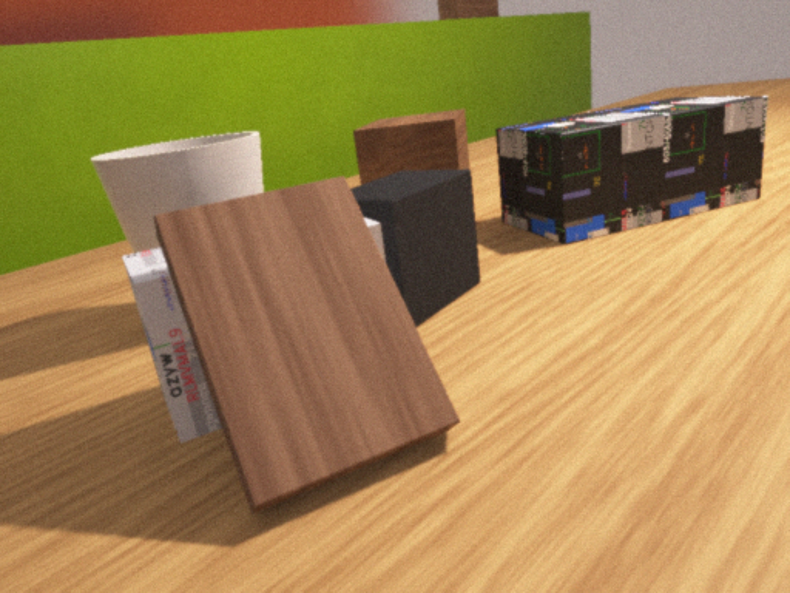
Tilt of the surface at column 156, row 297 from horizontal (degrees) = 90°
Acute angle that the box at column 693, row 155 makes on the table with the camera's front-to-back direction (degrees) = 73°
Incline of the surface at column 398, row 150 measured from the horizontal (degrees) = 90°
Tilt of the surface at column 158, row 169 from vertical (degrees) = 8°
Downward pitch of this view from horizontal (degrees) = 20°
